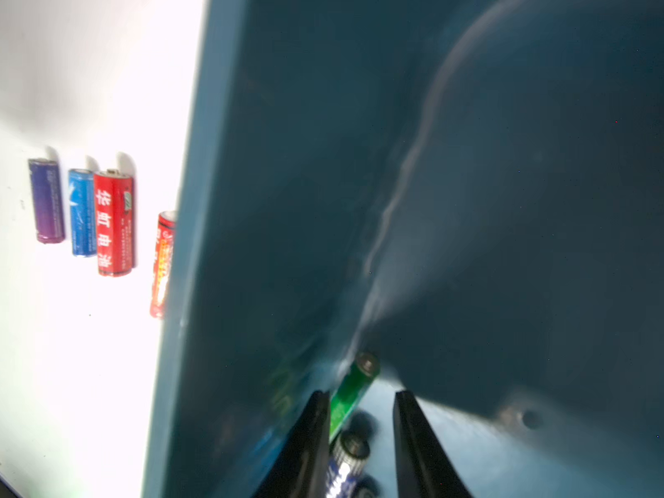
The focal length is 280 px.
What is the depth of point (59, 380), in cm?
19.2
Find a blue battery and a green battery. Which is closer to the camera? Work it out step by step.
Blue battery: at (81, 177), depth ≈ 13.6 cm
Green battery: at (363, 372), depth ≈ 10.0 cm
Comparison: 10.0 < 13.6
Answer: green battery
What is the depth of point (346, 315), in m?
0.102
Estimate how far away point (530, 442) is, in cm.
9.2
